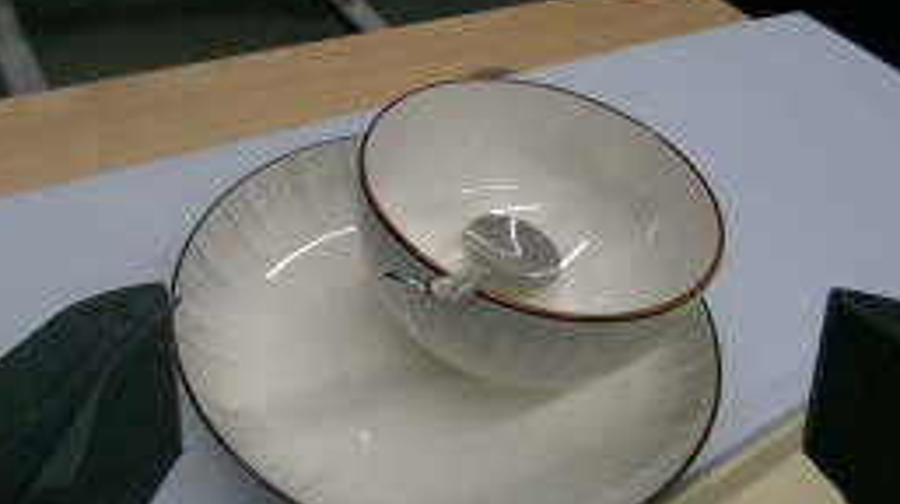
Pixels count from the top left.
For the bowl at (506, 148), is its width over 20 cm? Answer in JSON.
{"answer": false}
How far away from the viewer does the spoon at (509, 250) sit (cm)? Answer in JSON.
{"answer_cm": 26.7}
